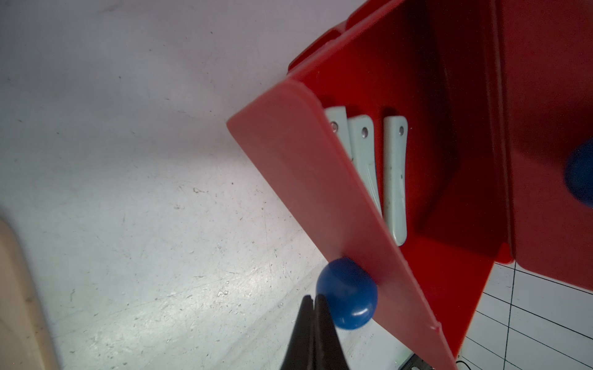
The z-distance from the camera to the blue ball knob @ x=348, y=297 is 0.09 m.
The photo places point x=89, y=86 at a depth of 0.12 m.
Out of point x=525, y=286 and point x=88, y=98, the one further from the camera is point x=525, y=286.
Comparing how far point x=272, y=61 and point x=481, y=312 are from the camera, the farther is point x=481, y=312.
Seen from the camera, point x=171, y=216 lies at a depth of 0.15 m.
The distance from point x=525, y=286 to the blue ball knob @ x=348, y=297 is 0.63 m.
